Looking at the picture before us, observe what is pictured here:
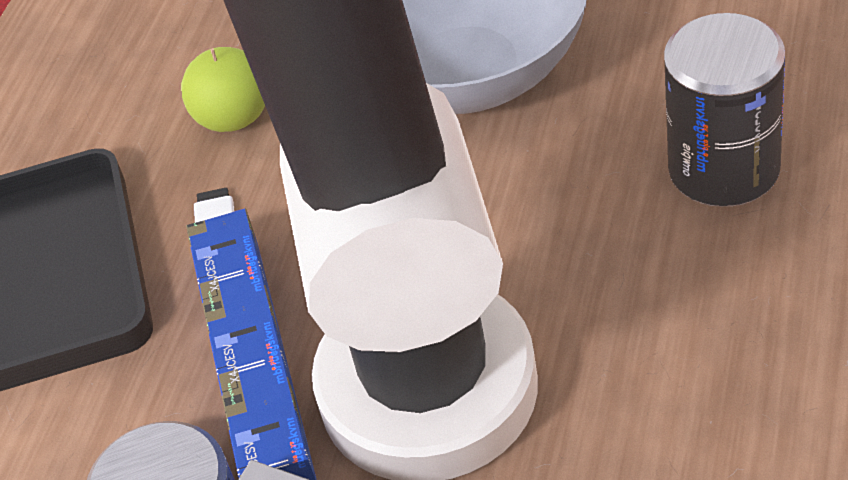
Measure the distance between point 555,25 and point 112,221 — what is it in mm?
347

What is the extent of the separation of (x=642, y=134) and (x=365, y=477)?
32.3 cm

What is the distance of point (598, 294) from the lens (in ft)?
3.332

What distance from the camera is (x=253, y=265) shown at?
3.356 ft

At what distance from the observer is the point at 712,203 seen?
1044 millimetres

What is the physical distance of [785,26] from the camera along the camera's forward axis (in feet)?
3.786

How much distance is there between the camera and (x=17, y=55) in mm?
1255

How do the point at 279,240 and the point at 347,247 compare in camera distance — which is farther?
the point at 279,240

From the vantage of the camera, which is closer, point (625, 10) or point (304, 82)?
point (304, 82)

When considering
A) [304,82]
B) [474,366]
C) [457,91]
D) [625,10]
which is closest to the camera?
[304,82]

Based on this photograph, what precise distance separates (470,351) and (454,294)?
0.093 m

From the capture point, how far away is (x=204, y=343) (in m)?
1.035

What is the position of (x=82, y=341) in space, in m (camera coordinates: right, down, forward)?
(-0.220, 0.065, 1.024)

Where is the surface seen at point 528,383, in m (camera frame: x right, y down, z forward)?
(0.062, 0.085, 0.939)

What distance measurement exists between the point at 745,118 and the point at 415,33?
305mm

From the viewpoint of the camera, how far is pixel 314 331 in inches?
40.49

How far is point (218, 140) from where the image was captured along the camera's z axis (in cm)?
115.9
